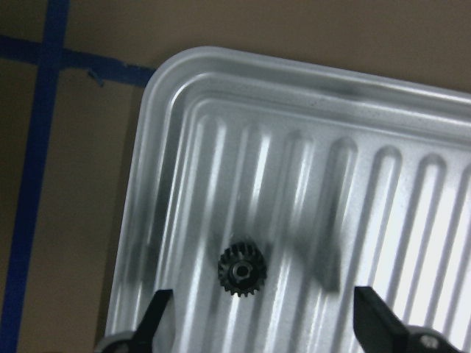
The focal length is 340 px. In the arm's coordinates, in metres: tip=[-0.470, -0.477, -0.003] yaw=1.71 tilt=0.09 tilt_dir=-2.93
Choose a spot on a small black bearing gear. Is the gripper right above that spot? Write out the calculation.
Small black bearing gear: at (241, 265)
Spot straight below the gripper: (262, 299)
Gap right in the image ≈ -0.009 m
Gap up in the image ≈ 0.020 m
Image right, in the arm's axes = (cos(yaw), sin(yaw)) = (cos(1.71), sin(1.71)) = (-0.139, 0.990)
Image up, in the arm's axes = (-sin(yaw), cos(yaw)) = (-0.990, -0.139)
Move = gap right × image right + gap up × image up = -0.009 × (-0.139, 0.990) + 0.020 × (-0.990, -0.139) = (-0.019, -0.012) m
New position = tip + move = (-0.470, -0.477) + (-0.019, -0.012) = (-0.489, -0.489) m
Length of the move = √((-0.019)² + (-0.012)²) = 0.022 m
Lined up (within 0.02 m)? 0.022 ≥ 0.02, so no
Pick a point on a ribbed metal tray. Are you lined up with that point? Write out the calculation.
Ribbed metal tray: at (339, 167)
Spot straight below the gripper: (262, 299)
Gap right in the image ≈ 0.036 m
Gap up in the image ≈ 0.062 m
Image right, in the arm's axes = (cos(yaw), sin(yaw)) = (cos(1.71), sin(1.71)) = (-0.139, 0.990)
Image up, in the arm's axes = (-sin(yaw), cos(yaw)) = (-0.990, -0.139)
Move = gap right × image right + gap up × image up = 0.036 × (-0.139, 0.990) + 0.062 × (-0.990, -0.139) = (-0.066, 0.027) m
New position = tip + move = (-0.470, -0.477) + (-0.066, 0.027) = (-0.536, -0.450) m
Length of the move = √((-0.066)² + 0.027²) = 0.071 m
Lined up (within 0.02 m)? 0.071 ≥ 0.02, so no
